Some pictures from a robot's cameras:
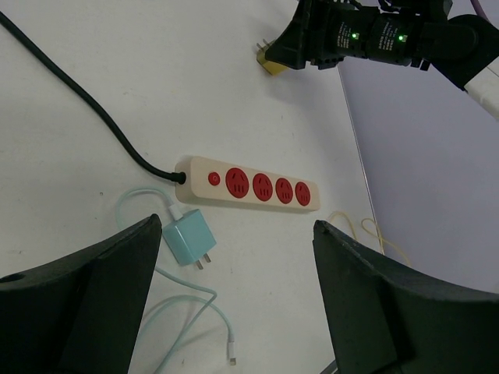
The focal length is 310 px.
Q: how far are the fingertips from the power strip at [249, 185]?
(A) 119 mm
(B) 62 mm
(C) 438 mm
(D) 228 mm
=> (D)
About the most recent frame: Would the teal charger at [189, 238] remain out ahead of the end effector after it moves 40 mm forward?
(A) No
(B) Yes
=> (B)
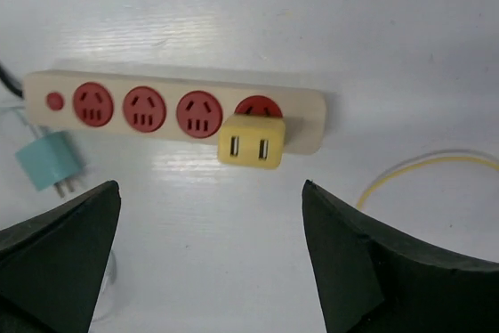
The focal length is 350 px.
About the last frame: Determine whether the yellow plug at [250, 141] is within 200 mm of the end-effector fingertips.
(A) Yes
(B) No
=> (A)
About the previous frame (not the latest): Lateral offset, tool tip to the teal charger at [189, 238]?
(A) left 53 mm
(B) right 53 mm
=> (A)
